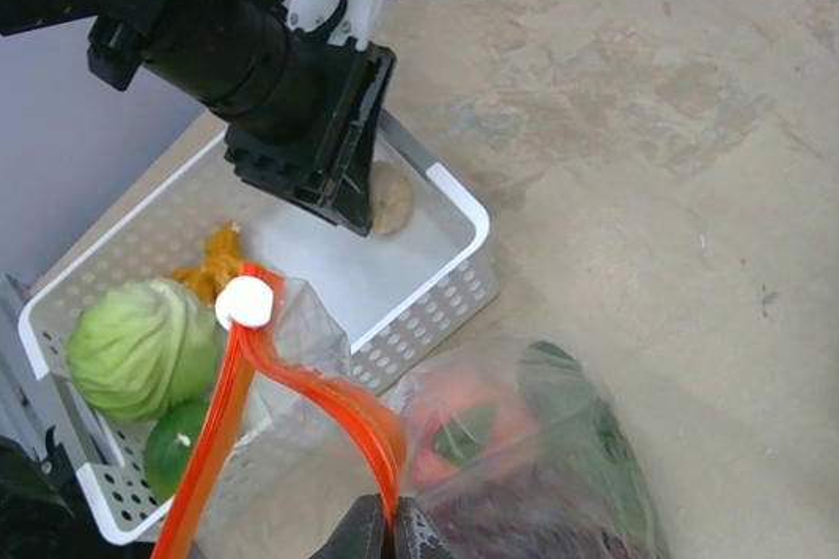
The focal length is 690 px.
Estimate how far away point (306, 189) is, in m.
0.387
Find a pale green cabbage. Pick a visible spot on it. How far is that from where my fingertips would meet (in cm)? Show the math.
Where the fingertips would meet: at (388, 509), depth ≈ 14.6 cm
Pale green cabbage: at (144, 344), depth ≈ 42.9 cm
Ahead = object depth - fingertip depth = 42.9 - 14.6 = 28.3 cm
Right of the fingertips ≈ -15.8 cm
Down from the fingertips ≈ -3.4 cm
Straight-line distance = sqrt(ahead^2 + right^2 + down^2) = sqrt(28.3^2 + (-15.8)^2 + (-3.4)^2) = 32.6 cm
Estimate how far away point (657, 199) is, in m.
0.452
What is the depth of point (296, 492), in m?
0.466
